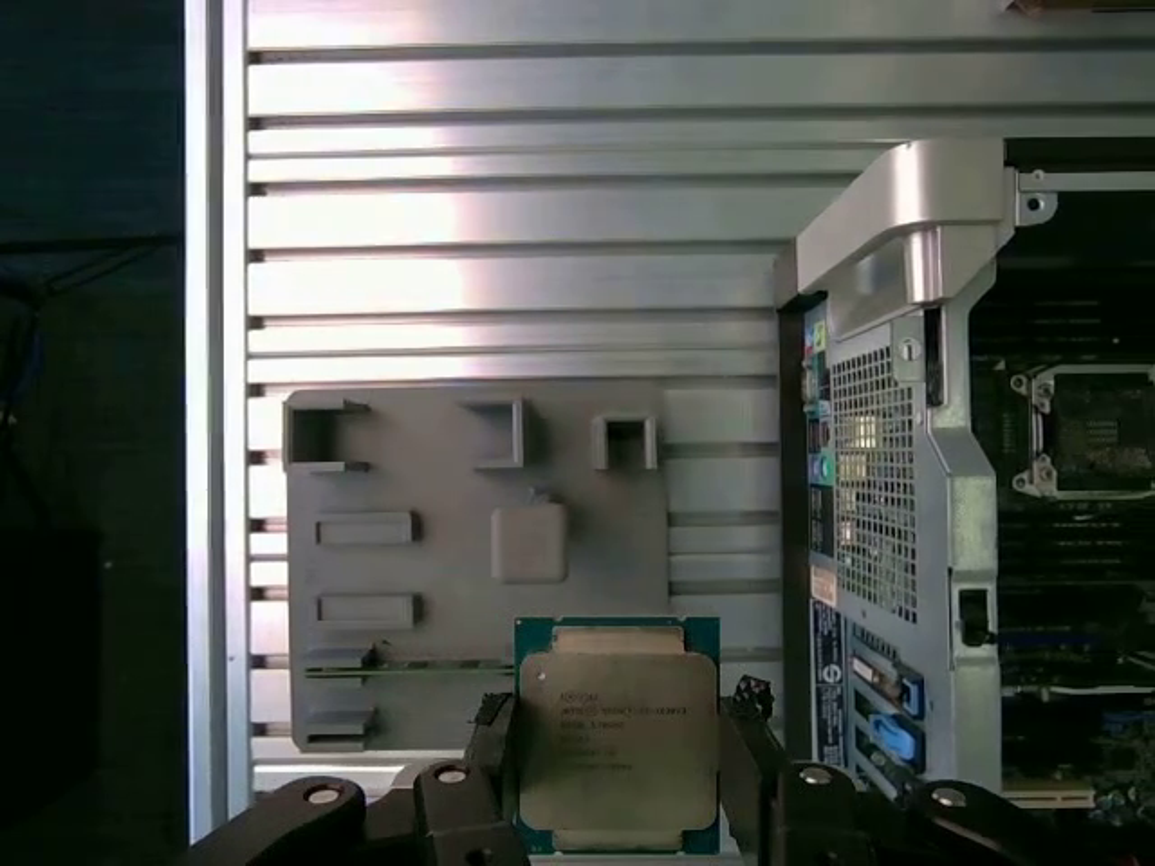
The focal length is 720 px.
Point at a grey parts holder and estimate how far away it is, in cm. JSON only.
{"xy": [455, 513], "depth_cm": 40.9}
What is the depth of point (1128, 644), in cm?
39.1
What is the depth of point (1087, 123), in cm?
42.0
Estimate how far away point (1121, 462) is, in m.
0.394
